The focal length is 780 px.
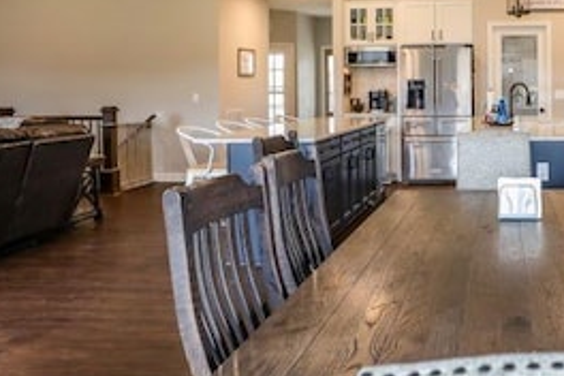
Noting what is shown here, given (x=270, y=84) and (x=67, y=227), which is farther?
(x=270, y=84)

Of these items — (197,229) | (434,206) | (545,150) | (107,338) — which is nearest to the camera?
(197,229)

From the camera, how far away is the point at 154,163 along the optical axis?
10.6 meters

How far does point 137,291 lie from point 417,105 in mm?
5392

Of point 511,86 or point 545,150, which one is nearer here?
point 545,150

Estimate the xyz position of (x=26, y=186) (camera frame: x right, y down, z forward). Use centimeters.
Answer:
(-183, -3, 600)

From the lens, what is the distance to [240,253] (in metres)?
1.96

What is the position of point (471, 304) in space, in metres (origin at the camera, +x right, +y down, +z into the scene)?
(0.40, 0.25, 1.66)

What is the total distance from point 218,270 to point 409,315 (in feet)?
1.51

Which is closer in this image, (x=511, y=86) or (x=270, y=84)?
(x=511, y=86)

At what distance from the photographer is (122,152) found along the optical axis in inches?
398

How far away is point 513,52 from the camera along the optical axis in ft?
30.4

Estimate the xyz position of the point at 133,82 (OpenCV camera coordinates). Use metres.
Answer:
(-1.91, -1.40, 10.52)

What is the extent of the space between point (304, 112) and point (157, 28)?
4392mm

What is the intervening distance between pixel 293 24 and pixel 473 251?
12.0 meters

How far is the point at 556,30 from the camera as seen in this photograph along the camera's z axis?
9.11m

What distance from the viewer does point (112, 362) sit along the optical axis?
369 centimetres

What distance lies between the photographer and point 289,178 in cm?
240

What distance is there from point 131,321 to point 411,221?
6.94 feet

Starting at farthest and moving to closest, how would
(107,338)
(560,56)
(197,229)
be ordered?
1. (560,56)
2. (107,338)
3. (197,229)

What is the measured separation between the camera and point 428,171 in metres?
9.52

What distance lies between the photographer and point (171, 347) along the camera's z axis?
3846 mm

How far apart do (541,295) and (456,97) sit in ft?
25.8
